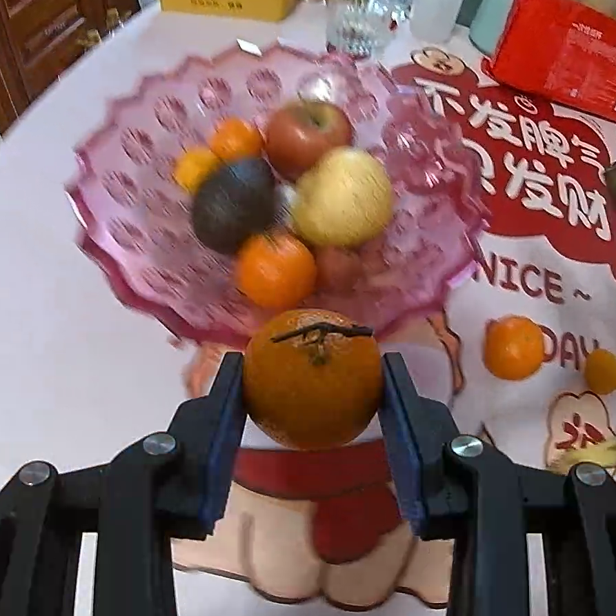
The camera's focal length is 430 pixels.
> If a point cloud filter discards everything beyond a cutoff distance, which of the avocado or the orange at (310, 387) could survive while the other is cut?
the orange
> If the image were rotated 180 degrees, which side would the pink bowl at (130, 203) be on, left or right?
right
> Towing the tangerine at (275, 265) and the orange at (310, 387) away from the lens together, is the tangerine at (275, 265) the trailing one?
no
